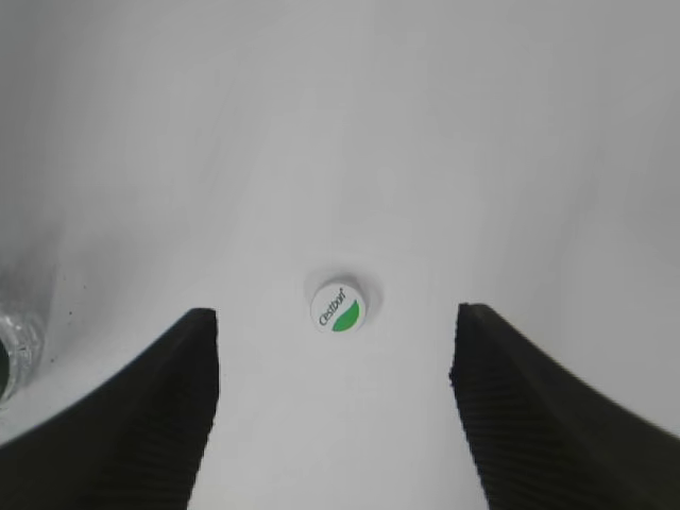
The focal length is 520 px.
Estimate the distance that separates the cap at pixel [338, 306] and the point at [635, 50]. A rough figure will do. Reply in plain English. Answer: The actual distance between the cap at pixel [338, 306] and the point at [635, 50] is close to 21 cm.
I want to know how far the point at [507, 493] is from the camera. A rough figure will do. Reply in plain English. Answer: The point at [507, 493] appears at a camera distance of 9 cm.
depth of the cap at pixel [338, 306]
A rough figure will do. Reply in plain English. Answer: The range from the camera to the cap at pixel [338, 306] is 30 cm.
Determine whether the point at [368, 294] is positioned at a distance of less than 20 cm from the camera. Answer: no
